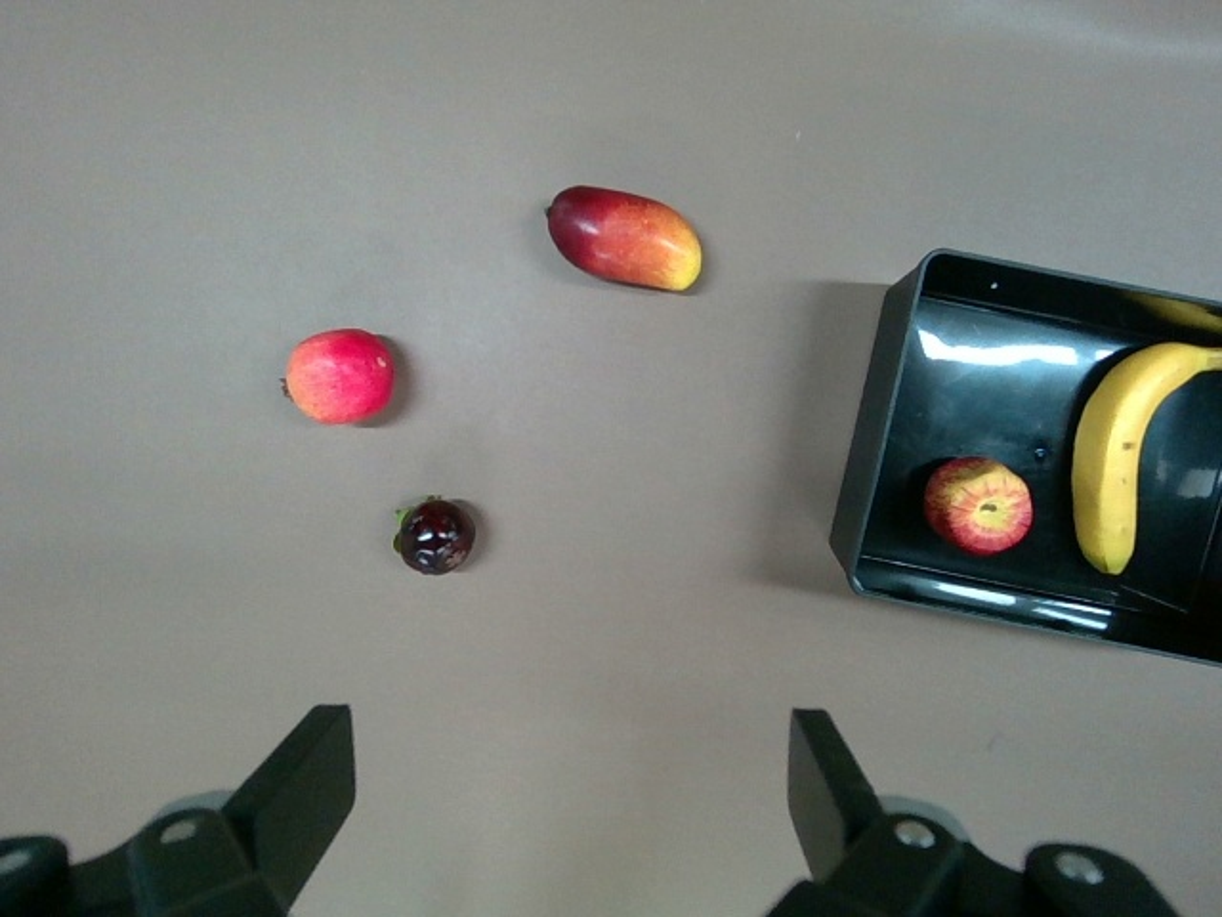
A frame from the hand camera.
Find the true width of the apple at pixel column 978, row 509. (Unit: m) ~0.079 meters.
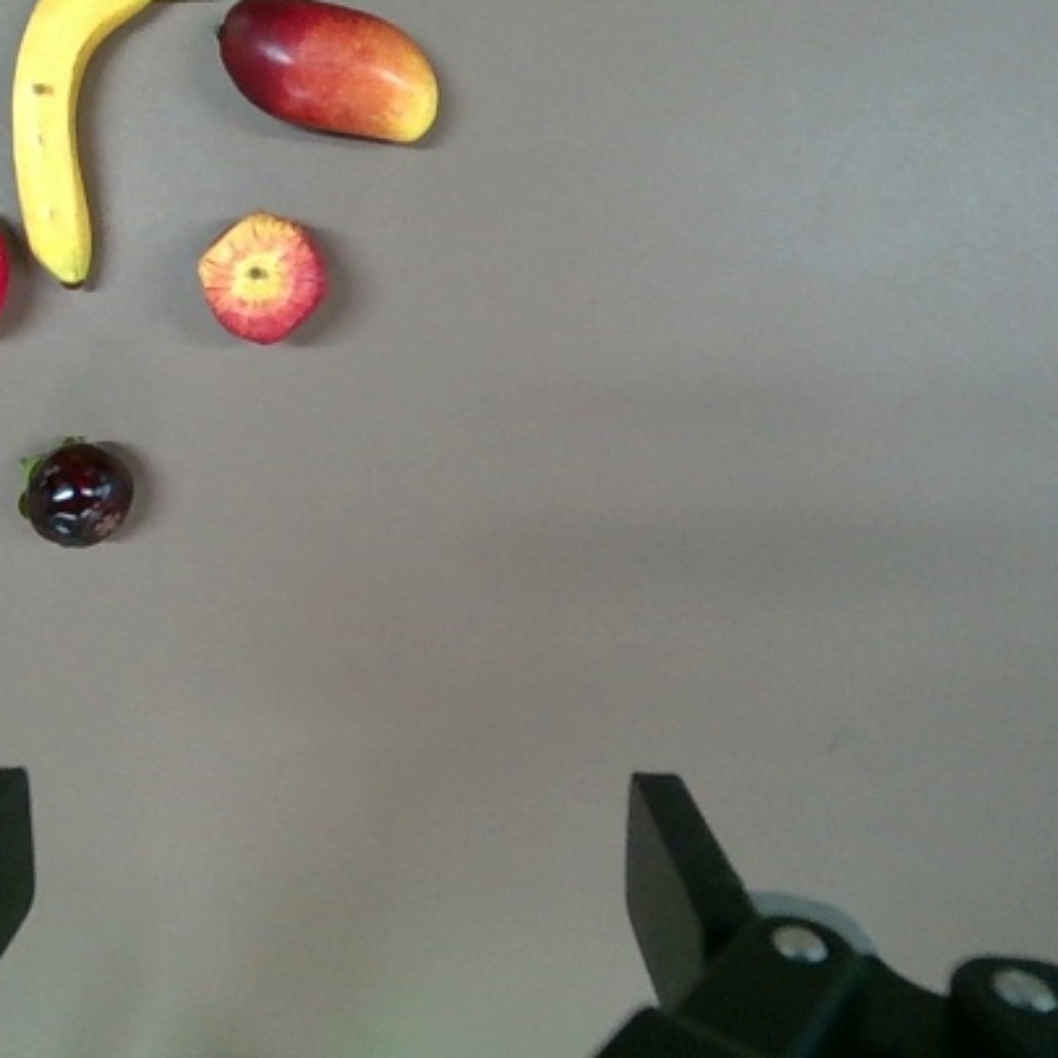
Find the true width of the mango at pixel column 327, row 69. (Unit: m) ~0.065 meters.
